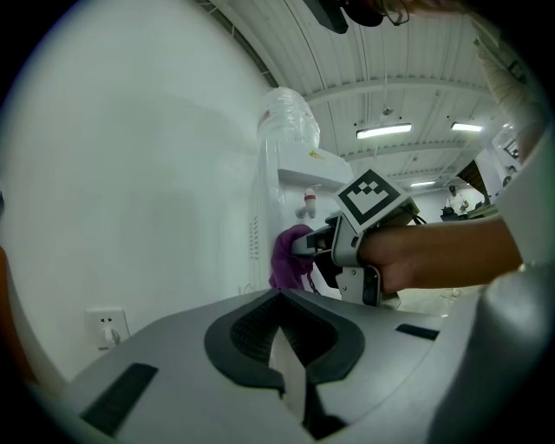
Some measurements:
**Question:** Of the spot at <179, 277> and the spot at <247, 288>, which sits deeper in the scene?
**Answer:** The spot at <247, 288>.

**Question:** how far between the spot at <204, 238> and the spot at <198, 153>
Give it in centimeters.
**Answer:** Straight line: 31 cm.

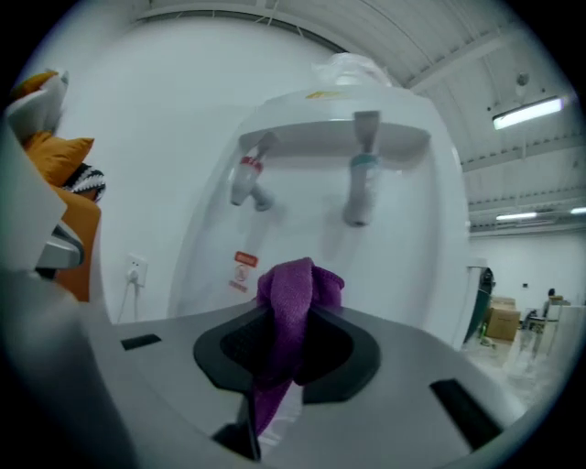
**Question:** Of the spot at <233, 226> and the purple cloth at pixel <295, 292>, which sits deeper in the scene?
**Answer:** The spot at <233, 226>.

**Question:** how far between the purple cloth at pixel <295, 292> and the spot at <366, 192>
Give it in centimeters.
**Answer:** Straight line: 8 cm.

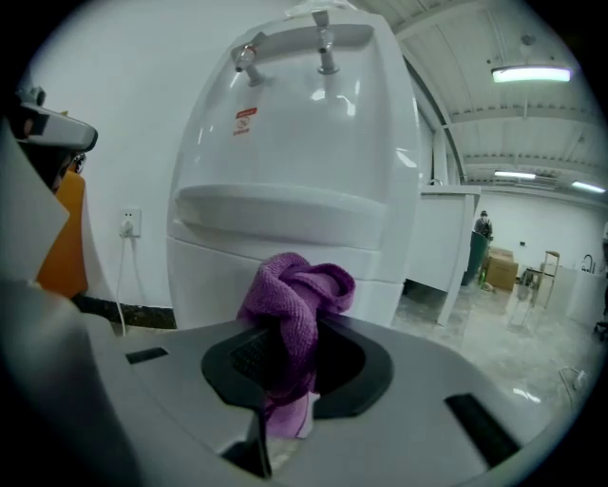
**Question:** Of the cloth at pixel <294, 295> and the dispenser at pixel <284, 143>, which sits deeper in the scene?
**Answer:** The dispenser.

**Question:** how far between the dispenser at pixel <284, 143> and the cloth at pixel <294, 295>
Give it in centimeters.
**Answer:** Straight line: 16 cm.

